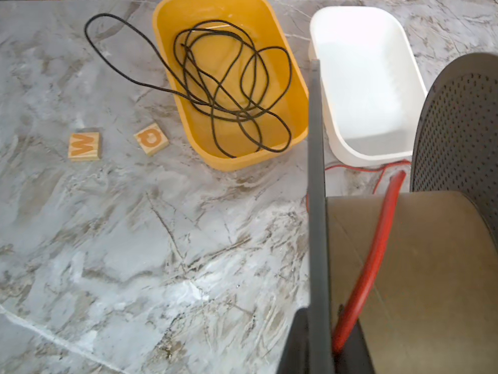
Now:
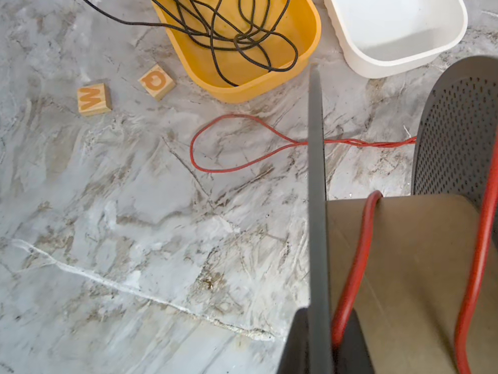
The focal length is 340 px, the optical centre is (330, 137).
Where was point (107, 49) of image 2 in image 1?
[108, 100]
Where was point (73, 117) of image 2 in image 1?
[59, 160]
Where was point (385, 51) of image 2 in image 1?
[365, 144]
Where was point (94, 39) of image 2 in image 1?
[96, 88]
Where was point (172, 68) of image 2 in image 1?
[168, 128]
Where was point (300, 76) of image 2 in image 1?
[287, 154]
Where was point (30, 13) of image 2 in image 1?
[38, 54]
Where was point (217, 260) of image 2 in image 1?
[180, 327]
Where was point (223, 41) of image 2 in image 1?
[222, 111]
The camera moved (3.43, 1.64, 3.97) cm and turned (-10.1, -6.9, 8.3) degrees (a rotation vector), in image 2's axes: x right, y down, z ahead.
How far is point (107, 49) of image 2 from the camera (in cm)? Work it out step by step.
In image 1: (108, 100)
Lens distortion: small
Corrected for the turn = (108, 100) rotated by (10.1, 6.9, -8.3) degrees = (151, 71)
Parallax in x = 151 - 107 = 44 px
Pixels from centre = 151 - 330 = -179 px
Depth = (focal length · move right - pixels from centre · move ahead) / parallax = (340 · 3.43 - (-179) · 3.97) / 44 = (1166.2 - (-710.63)) / 44 = 1876.83 / 44 = 42.7 cm
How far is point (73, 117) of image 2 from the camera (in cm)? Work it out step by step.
In image 1: (59, 160)
Lens distortion: small
Corrected for the turn = (59, 160) rotated by (10.1, 6.9, -8.3) degrees = (123, 133)
Parallax in x = 123 - 73 = 50 px
Pixels from centre = 123 - 330 = -207 px
Depth = (focal length · move right - pixels from centre · move ahead) / parallax = (340 · 3.43 - (-207) · 3.97) / 50 = (1166.2 - (-821.79)) / 50 = 1987.99 / 50 = 39.8 cm
